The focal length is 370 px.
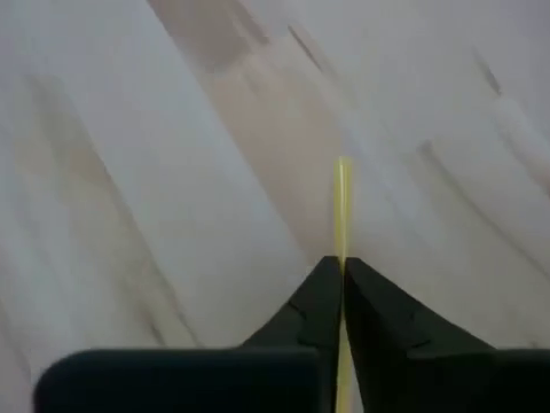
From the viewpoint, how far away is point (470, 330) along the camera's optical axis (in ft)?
0.355

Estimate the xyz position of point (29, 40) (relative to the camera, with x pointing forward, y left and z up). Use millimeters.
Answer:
(148, 93, 63)

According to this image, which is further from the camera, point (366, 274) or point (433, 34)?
point (433, 34)

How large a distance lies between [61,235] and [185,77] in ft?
0.231

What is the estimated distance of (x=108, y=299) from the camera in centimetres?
12.9

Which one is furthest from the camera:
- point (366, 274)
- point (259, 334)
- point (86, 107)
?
point (86, 107)

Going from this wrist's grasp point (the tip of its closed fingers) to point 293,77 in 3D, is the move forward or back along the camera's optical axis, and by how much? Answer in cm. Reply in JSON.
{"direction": "forward", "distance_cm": 2.2}

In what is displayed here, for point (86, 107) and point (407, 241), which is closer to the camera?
point (407, 241)

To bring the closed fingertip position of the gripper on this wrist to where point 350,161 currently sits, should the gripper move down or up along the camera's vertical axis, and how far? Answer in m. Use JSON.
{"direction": "up", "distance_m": 0.034}

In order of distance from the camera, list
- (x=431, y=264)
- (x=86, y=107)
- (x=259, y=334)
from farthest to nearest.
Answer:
(x=86, y=107), (x=431, y=264), (x=259, y=334)

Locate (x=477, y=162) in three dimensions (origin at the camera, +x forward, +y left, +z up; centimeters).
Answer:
(11.5, -6.6, 1.4)

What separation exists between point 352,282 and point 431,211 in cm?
4.5

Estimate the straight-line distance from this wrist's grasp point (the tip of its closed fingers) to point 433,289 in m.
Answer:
0.031

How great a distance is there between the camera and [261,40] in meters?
0.134

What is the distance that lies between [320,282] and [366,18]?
3.82 inches

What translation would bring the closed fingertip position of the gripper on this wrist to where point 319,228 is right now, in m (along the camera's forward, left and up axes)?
(0.008, 0.006, 0.012)

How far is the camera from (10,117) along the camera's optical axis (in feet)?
0.477

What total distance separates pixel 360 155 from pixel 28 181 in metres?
0.118

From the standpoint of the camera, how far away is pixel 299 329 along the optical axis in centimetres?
6.3

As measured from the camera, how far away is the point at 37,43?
0.487 feet

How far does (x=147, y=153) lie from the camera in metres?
0.134

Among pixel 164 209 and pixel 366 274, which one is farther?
pixel 164 209

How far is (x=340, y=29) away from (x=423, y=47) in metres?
0.030

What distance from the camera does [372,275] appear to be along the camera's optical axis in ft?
0.293

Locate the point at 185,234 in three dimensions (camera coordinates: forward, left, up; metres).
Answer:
(0.128, 0.030, -0.009)

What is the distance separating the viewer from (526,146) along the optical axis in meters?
0.114

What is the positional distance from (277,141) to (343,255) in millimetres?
44
